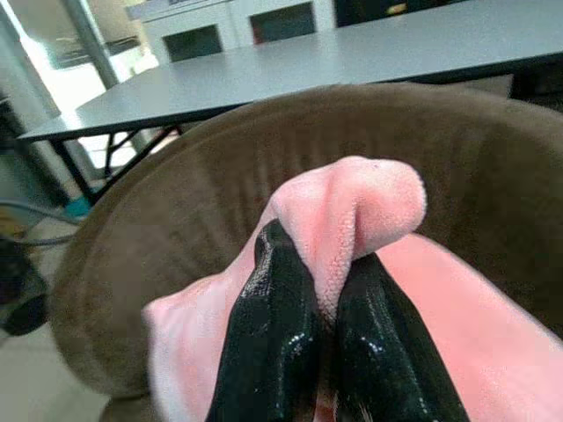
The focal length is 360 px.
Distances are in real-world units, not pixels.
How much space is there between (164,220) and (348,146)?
0.321 meters

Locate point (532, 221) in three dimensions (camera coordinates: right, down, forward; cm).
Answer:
(30.2, 1.6, 42.2)

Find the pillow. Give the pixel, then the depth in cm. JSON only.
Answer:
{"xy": [351, 211], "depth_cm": 6.8}

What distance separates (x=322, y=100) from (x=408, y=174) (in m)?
0.549

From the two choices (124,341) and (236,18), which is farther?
(236,18)

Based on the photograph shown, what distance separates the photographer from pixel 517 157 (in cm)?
44.1

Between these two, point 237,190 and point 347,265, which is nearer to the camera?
point 347,265

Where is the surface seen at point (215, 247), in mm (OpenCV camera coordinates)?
(-115, 67, 612)

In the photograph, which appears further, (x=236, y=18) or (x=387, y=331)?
(x=236, y=18)

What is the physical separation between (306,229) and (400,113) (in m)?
0.510

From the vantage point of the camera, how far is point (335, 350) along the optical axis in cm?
6.7

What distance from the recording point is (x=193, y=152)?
24.30 inches

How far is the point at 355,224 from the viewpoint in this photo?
0.069 metres

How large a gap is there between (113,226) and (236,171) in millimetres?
214

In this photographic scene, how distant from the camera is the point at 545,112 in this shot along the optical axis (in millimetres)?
459

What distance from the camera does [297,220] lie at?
75 mm

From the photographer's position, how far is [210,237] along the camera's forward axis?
608 mm

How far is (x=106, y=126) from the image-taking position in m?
0.829
